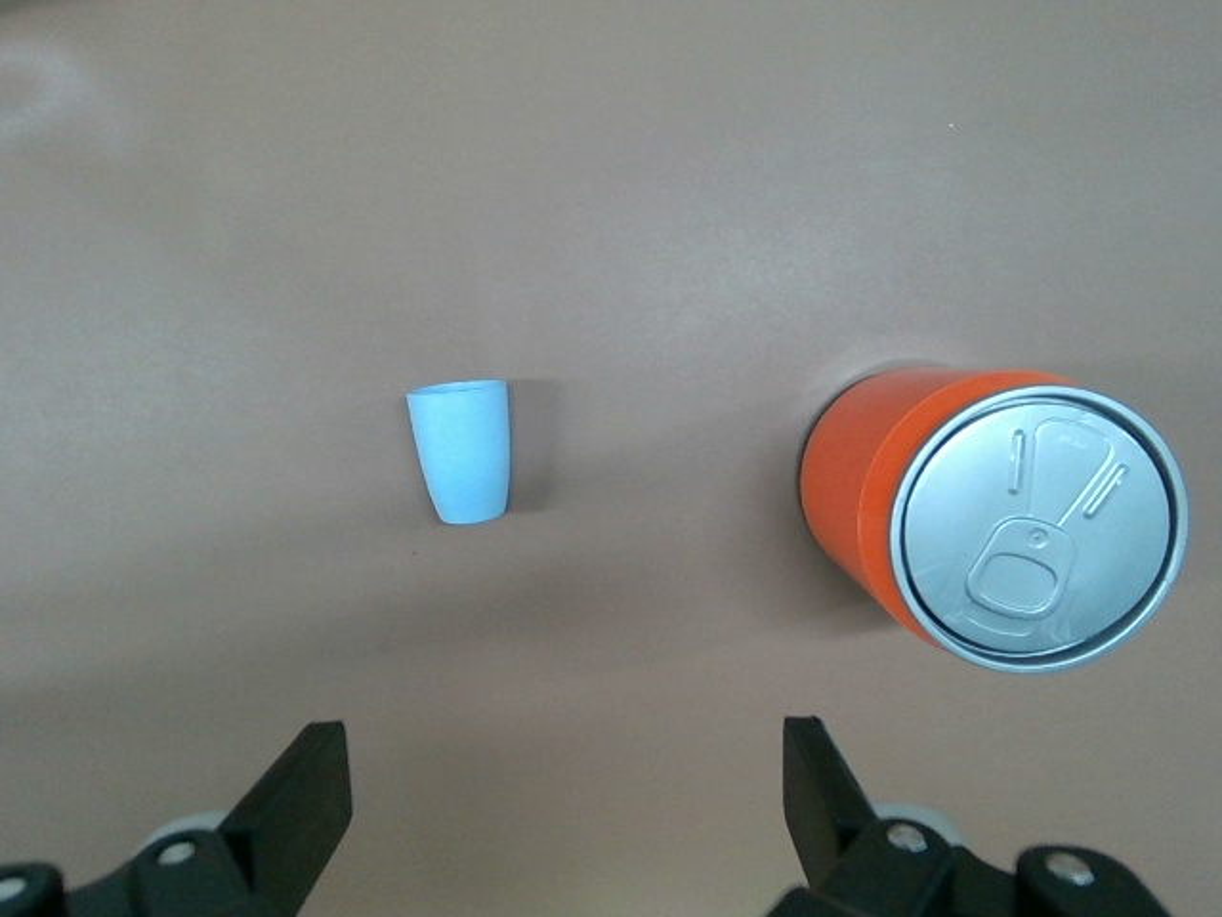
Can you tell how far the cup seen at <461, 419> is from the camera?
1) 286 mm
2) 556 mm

2)

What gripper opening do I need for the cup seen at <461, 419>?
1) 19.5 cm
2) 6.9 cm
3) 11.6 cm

2)

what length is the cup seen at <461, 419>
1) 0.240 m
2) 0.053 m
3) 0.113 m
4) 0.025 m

3)

